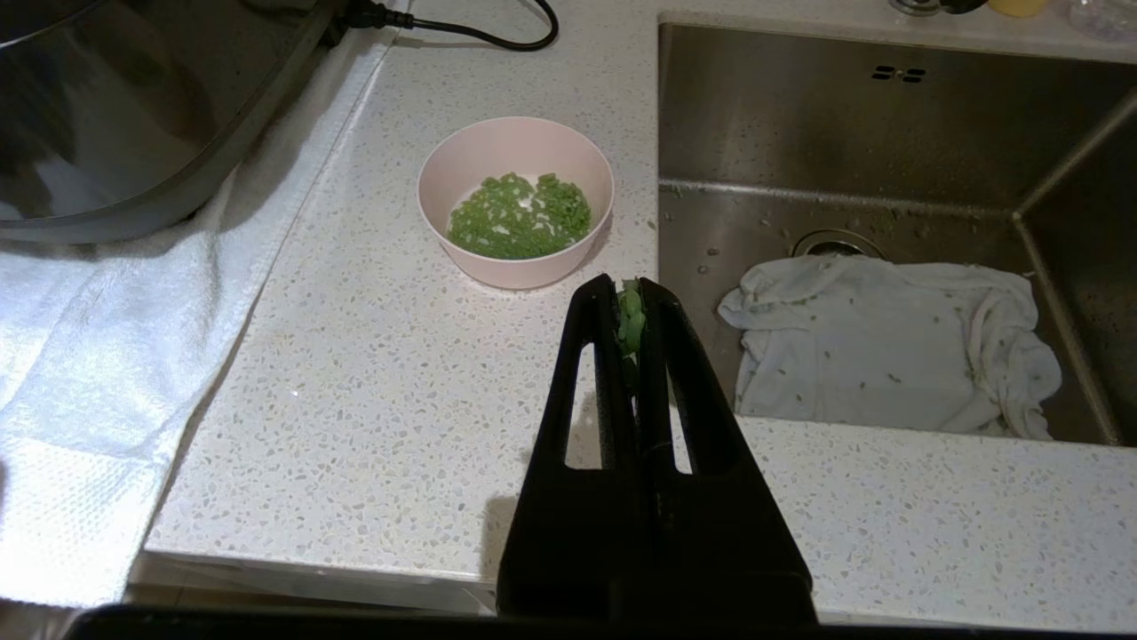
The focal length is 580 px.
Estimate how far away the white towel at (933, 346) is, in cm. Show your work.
Actual size ≈ 30.6 cm
Edge pixels: (745, 332), (1053, 356)
Size in the image = √((1053 - 745)² + (356 - 332)²) = 309 px
Distance = focal length × actual size / size in the image = 580 × 30.6 / 309 = 57.4 cm
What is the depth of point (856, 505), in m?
0.288
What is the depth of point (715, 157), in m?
0.625
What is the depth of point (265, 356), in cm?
32.1
